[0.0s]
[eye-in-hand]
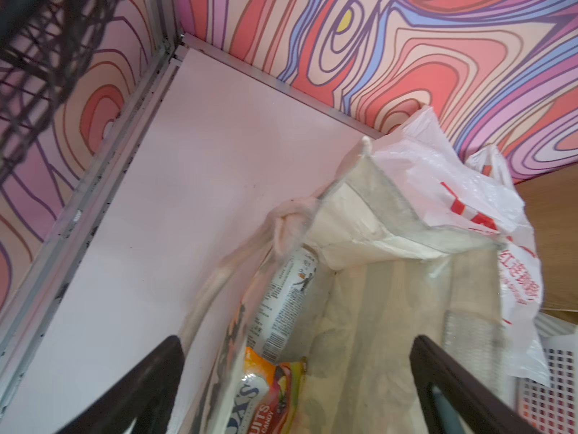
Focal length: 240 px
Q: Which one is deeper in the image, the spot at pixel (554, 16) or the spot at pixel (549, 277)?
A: The spot at pixel (549, 277)
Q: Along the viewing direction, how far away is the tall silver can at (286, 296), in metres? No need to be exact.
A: 0.32 m
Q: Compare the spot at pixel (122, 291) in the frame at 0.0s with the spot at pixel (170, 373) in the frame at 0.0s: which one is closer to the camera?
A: The spot at pixel (170, 373) in the frame at 0.0s
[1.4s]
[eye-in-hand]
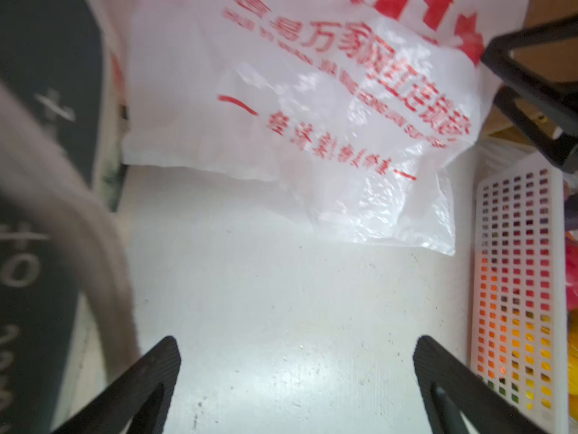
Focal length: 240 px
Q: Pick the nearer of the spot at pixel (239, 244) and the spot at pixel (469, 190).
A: The spot at pixel (239, 244)
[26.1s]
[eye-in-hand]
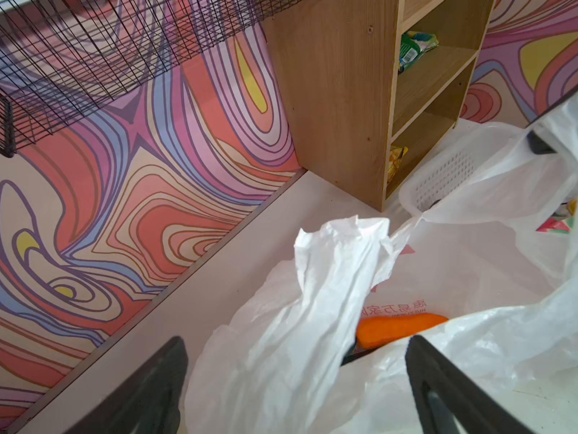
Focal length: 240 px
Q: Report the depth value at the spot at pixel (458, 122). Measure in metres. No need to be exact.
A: 0.60 m
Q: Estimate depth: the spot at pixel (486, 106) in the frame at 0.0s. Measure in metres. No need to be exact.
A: 0.41 m
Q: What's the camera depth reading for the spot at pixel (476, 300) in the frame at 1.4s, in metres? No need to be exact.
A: 0.32 m
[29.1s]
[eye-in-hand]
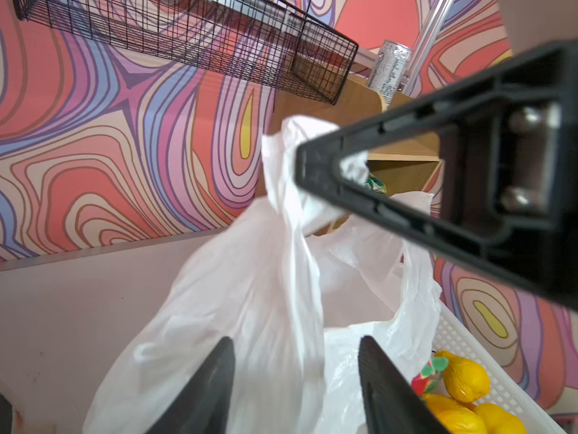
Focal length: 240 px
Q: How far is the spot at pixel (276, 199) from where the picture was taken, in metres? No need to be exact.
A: 0.09 m
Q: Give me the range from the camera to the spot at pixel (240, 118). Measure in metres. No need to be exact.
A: 0.54 m
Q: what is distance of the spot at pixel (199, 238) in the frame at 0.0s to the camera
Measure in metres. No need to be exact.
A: 0.35 m
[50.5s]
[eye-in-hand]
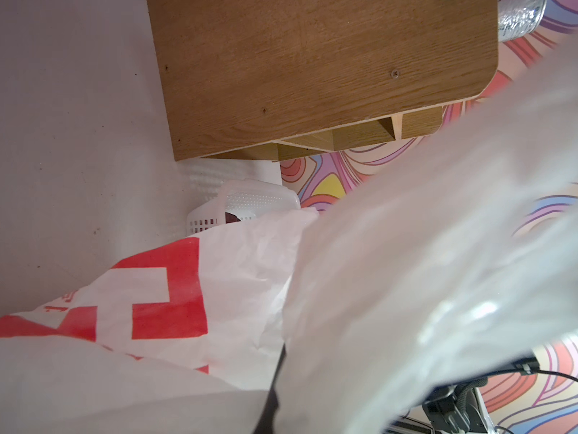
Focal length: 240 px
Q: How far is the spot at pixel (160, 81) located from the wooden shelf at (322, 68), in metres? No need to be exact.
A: 0.25 m
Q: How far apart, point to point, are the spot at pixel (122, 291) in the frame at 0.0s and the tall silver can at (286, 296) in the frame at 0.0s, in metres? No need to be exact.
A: 0.20 m
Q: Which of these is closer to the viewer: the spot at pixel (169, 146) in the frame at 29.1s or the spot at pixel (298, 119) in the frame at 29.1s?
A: The spot at pixel (298, 119) in the frame at 29.1s
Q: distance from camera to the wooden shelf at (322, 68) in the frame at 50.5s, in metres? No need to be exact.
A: 0.27 m
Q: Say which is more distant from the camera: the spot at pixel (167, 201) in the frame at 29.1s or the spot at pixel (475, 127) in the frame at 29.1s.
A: The spot at pixel (167, 201) in the frame at 29.1s
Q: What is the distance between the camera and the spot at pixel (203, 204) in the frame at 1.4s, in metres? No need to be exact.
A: 0.21 m
